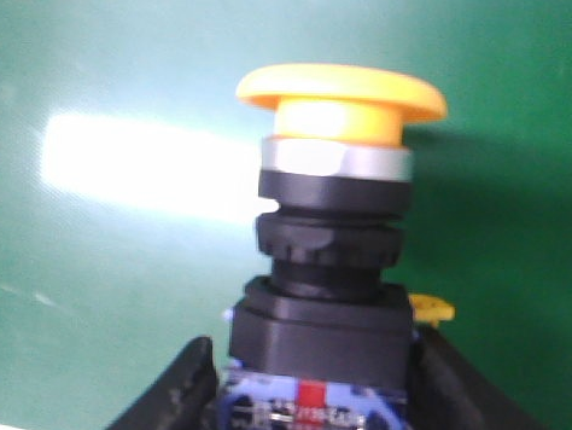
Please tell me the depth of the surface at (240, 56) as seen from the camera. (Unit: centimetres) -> 17.2 cm
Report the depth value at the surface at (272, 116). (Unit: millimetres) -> 171 mm
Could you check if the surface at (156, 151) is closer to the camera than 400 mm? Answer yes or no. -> Yes
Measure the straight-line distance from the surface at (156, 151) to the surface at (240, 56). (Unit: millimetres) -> 37 mm
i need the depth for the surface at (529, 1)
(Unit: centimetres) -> 16.1 cm
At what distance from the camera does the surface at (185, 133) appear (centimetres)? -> 17.5 cm
